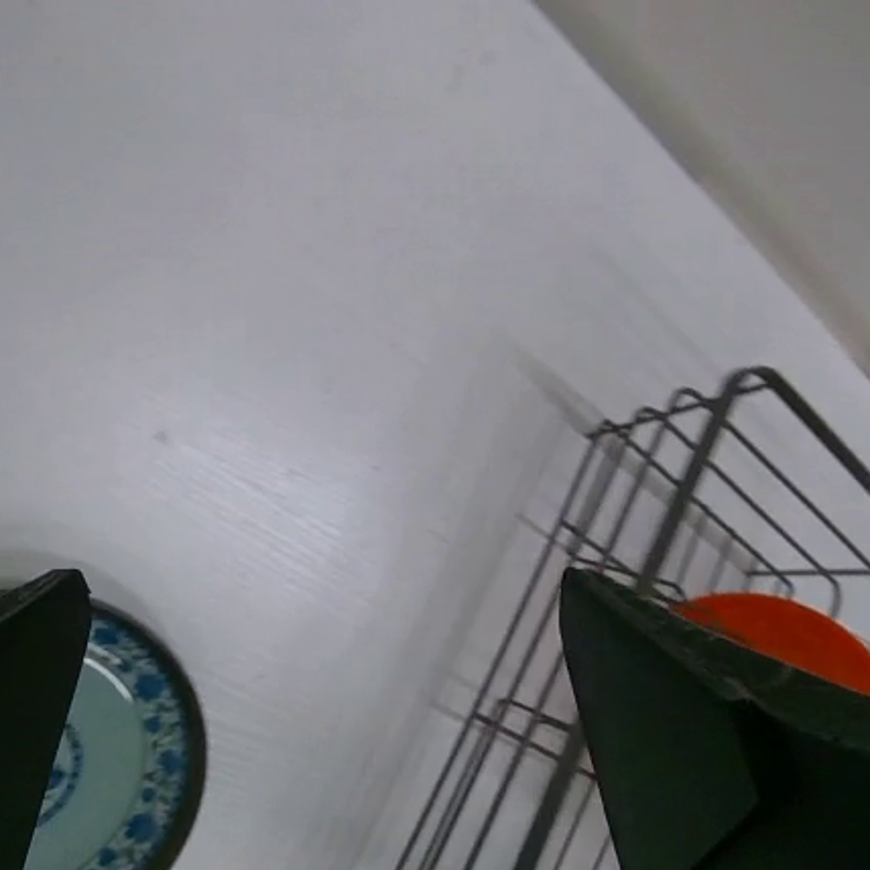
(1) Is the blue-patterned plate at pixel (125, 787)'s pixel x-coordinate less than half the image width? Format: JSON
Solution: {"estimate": "yes"}
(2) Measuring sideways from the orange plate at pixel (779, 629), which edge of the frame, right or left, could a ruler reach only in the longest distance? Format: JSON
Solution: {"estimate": "left"}
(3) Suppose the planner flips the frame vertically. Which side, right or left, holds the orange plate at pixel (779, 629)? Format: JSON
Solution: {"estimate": "right"}
